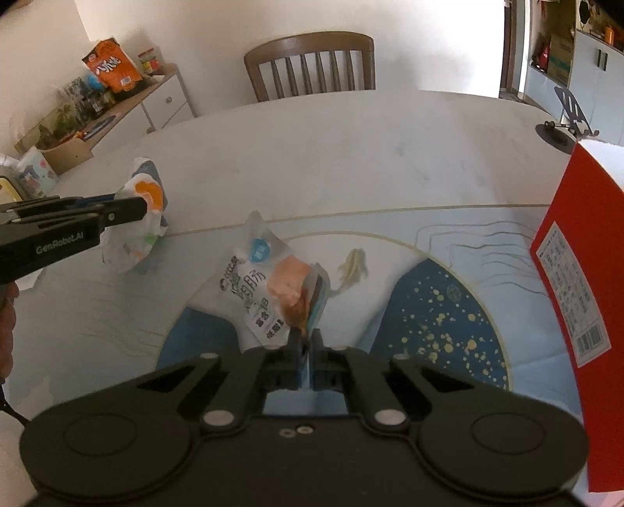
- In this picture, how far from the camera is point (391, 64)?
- 33.4 inches
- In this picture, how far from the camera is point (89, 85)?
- 27.8 inches
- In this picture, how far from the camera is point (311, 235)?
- 9.4 inches
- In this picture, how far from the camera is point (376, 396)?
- 2.5 inches
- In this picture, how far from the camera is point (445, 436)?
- 1.8 inches
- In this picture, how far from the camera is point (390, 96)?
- 15.0 inches
